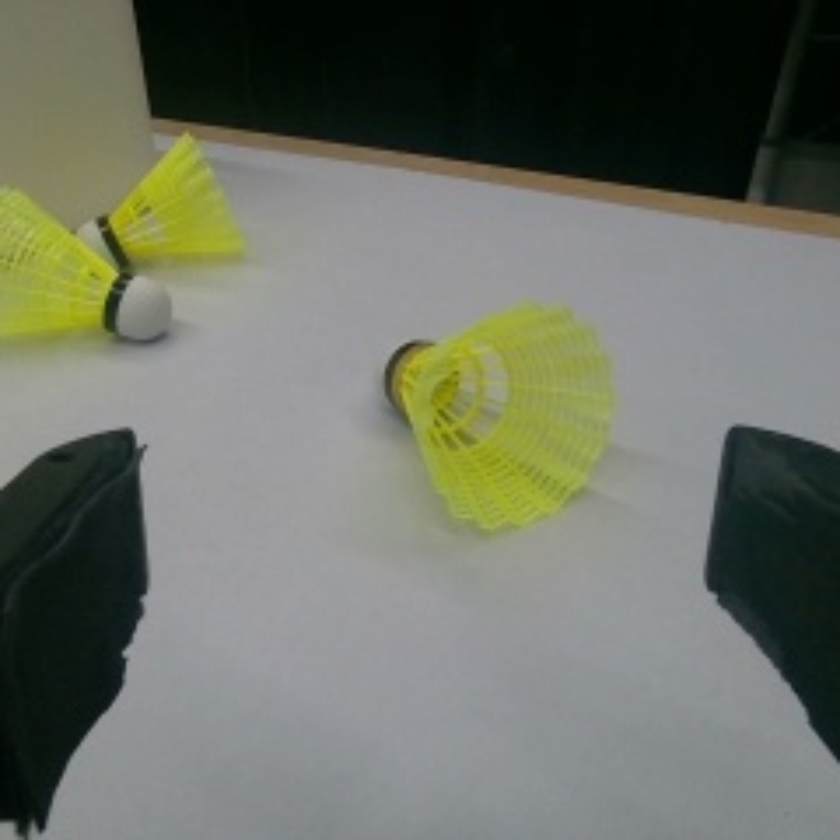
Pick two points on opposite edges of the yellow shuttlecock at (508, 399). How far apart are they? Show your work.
Real size ≈ 6.0 cm
Endpoints: (472, 327), (562, 506)
Apparent size = √((562 - 472)² + (506 - 327)²) = 200 px
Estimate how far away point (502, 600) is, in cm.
19.9
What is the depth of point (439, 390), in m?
0.243
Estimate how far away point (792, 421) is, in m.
0.260
